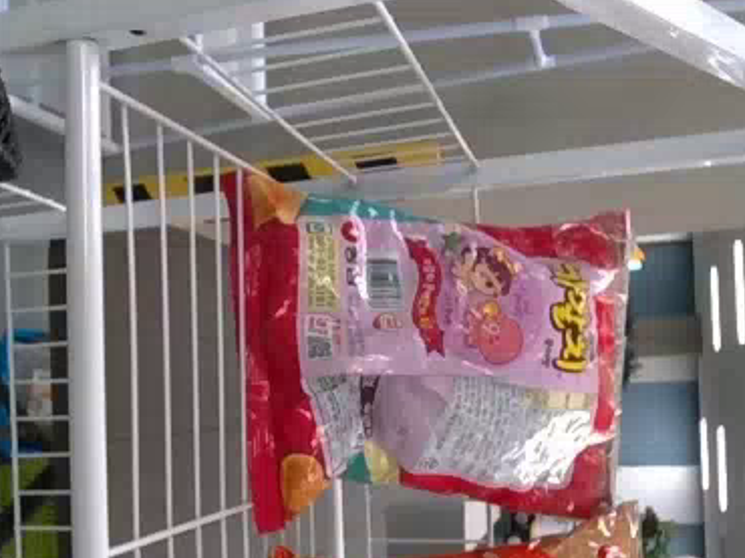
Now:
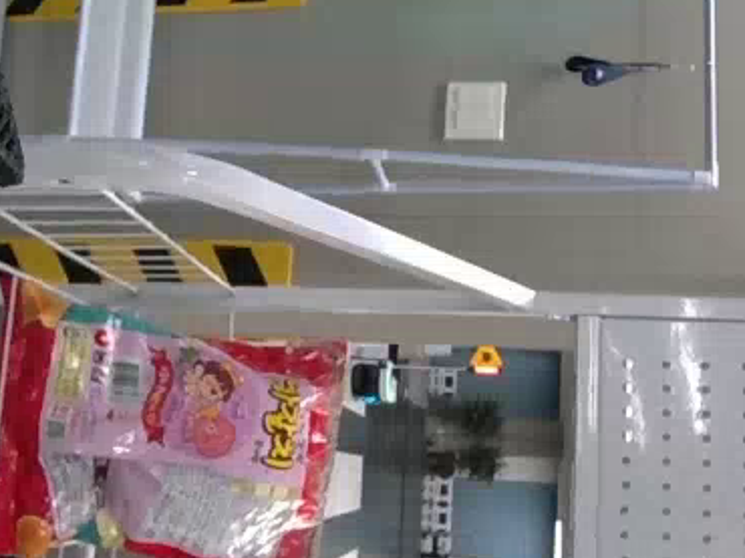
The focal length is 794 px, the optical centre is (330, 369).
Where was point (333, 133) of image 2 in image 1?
[469, 14]
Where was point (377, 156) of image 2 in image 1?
[536, 24]
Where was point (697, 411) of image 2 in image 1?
out of view
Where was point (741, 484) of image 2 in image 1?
out of view
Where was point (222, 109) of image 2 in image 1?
hidden
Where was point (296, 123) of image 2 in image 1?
[427, 9]
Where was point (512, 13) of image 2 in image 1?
out of view
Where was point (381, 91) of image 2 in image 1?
out of view
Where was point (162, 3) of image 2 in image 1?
out of view
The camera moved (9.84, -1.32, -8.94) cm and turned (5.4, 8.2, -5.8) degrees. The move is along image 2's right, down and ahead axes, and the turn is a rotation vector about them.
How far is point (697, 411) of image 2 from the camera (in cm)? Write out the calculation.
Match in image 1: out of view, so can't triangulate
Depth by eye ≈ 52.1 cm
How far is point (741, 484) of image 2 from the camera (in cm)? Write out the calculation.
Match in image 1: out of view, so can't triangulate
Depth by eye ≈ 51.2 cm
